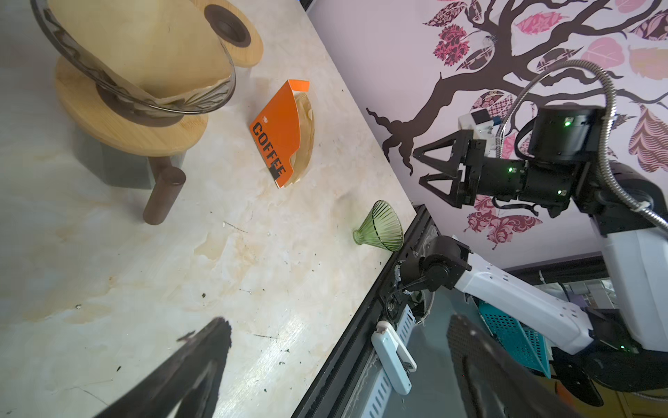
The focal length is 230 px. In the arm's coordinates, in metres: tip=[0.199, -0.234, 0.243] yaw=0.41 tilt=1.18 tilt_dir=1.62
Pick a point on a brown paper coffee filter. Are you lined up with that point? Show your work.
Brown paper coffee filter: pixel (300, 160)
Going straight down, the gripper lands at: (190, 352)
Offset right in the image ~ 0.073 m
Offset up in the image ~ 0.250 m
Image right, in the arm's axes = (cos(yaw), sin(yaw)) = (cos(0.41), sin(0.41)) = (0.917, 0.399)
Image up, in the arm's axes = (-sin(yaw), cos(yaw)) = (-0.399, 0.917)
Move = offset right * image right + offset up * image up = 0.073 * (0.917, 0.399) + 0.250 * (-0.399, 0.917) = (-0.033, 0.258) m
Goal = tip + move = (0.199, -0.234) + (-0.033, 0.258) = (0.166, 0.024) m
Distance to move = sqrt((-0.033)**2 + 0.258**2) = 0.260 m
Lined up (within 0.02 m)? 0.260 >= 0.02, so no
